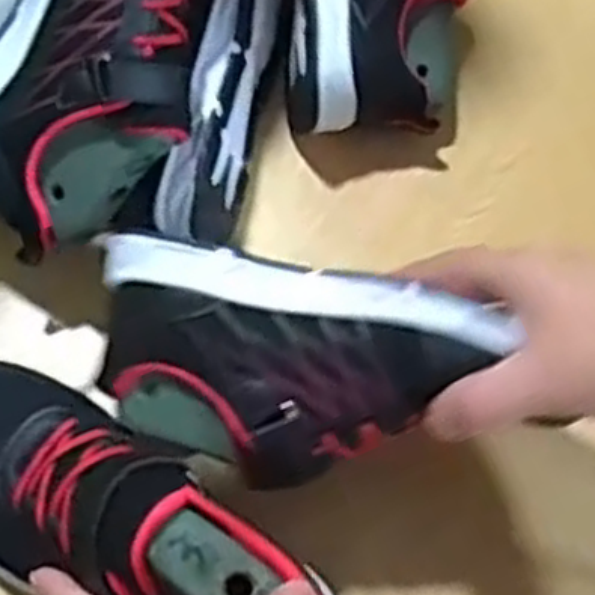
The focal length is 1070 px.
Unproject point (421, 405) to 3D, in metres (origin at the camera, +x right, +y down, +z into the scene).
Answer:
(0.055, 0.048, 0.489)

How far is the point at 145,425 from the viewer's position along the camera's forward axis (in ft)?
1.772

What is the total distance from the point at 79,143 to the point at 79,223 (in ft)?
0.143

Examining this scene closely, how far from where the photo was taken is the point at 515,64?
719mm

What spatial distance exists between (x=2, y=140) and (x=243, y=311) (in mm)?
168

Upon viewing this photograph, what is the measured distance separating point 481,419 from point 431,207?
21.1 centimetres

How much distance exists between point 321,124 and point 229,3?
0.294 feet

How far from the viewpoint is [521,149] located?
0.683 meters

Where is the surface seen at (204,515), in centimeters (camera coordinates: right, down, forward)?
(-4.2, 9.7, 49.7)

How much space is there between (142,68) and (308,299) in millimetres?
152

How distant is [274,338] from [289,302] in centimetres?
1.8

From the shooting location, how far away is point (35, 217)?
573 mm

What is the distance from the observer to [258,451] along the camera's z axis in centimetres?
50.9

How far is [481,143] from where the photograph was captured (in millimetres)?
686

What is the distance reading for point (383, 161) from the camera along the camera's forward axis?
0.661m

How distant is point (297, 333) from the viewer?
501 mm

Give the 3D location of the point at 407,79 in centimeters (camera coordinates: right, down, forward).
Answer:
(6.7, -13.2, 63.9)

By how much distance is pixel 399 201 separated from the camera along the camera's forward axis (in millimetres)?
658
